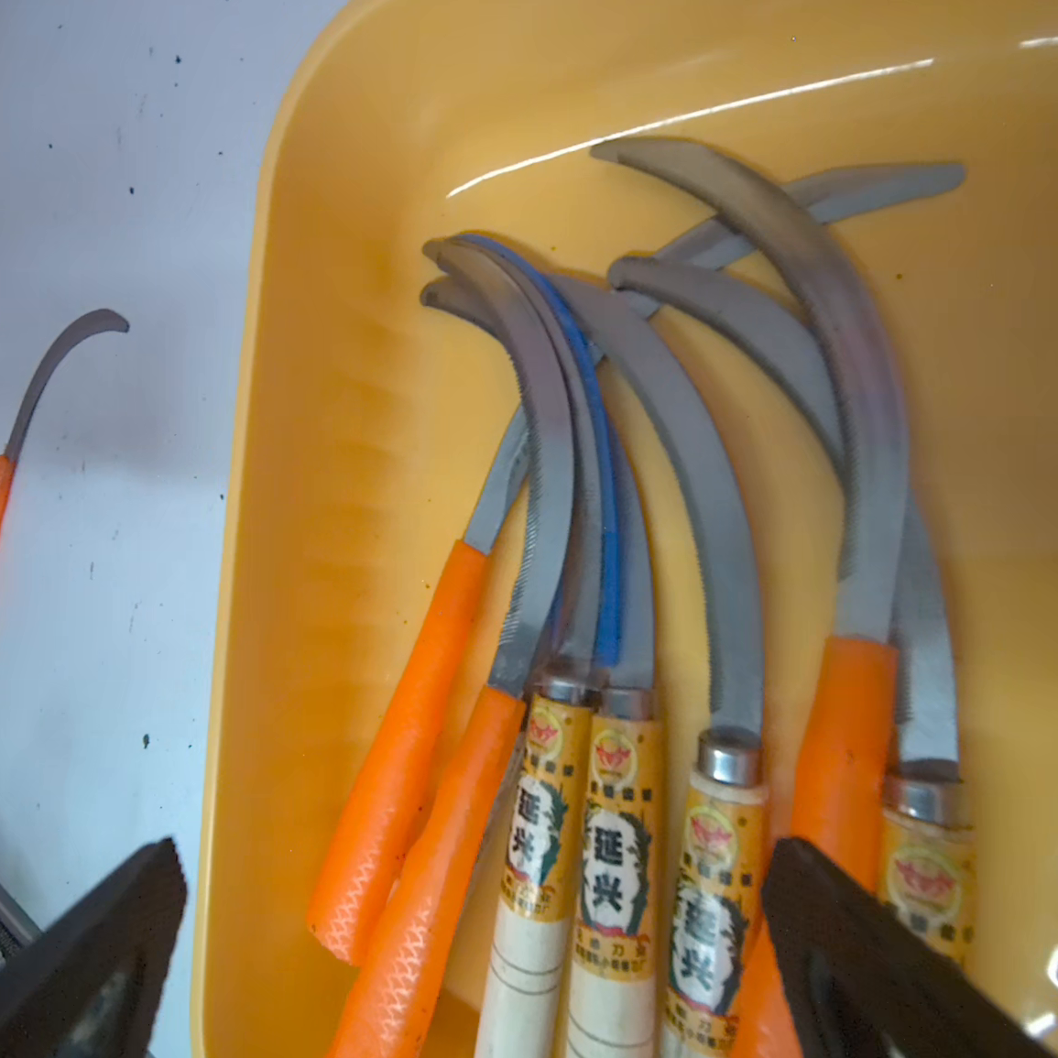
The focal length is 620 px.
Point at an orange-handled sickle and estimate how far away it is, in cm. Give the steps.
Location: (376, 825)
Edge pixels: (328, 948), (485, 554)
Size in pixels = √((485 - 328)² + (948 - 554)²) = 424 px
Actual size ≈ 14.2 cm
Depth = focal length × actual size / size in pixels = 620 × 14.2 / 424 = 20.8 cm
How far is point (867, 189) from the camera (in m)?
0.168
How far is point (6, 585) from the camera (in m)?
0.458
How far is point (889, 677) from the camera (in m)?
0.155
